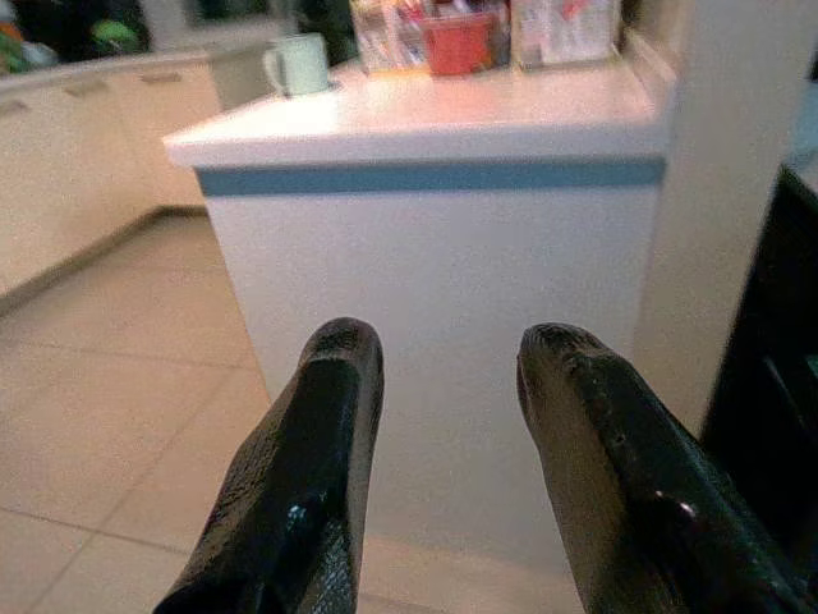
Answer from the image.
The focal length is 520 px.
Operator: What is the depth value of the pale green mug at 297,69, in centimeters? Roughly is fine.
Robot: 73 centimeters
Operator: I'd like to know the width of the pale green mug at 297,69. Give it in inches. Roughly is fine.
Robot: 3 inches
